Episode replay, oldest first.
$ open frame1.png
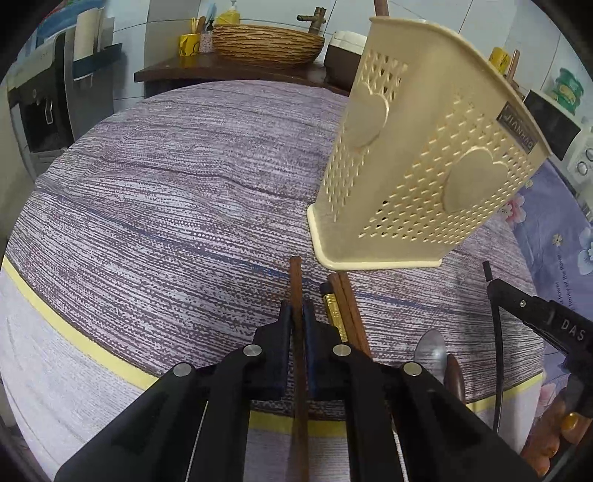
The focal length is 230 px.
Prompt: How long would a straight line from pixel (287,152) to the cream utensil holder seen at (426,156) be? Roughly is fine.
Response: 175 mm or so.

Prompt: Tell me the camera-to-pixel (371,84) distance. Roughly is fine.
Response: Close to 82 mm.

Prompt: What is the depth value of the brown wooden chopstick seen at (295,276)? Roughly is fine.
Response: I'd say 139 mm.

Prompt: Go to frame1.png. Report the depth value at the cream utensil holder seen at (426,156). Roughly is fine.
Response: It's 81 mm away.

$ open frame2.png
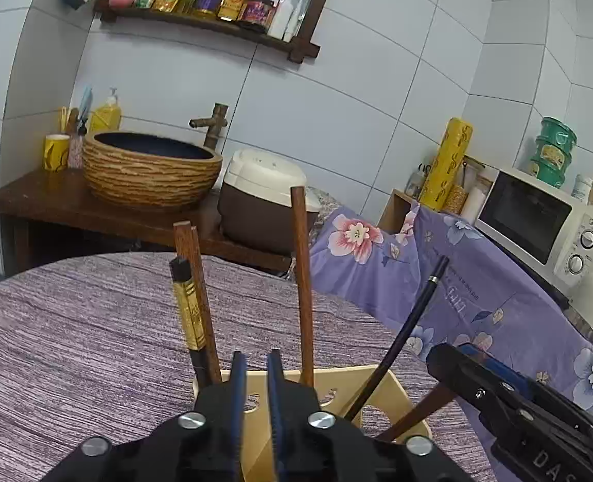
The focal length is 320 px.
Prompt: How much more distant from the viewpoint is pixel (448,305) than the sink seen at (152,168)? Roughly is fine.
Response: 217 mm behind.

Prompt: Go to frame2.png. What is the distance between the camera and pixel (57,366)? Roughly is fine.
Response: Estimated at 242 mm.

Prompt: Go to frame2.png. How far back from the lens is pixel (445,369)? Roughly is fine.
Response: 132 mm, roughly.

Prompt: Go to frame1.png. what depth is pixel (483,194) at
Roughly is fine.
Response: 104 mm, roughly.

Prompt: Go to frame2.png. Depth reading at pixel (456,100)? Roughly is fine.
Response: About 1153 mm.

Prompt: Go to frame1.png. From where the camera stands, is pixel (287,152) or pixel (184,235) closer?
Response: Going with pixel (184,235).

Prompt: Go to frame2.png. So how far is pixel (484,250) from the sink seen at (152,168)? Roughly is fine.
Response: ~874 mm

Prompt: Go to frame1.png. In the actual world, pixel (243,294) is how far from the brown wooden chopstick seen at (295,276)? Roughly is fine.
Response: About 33 mm, straight-line.

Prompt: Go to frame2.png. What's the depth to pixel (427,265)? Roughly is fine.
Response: That's 957 mm.

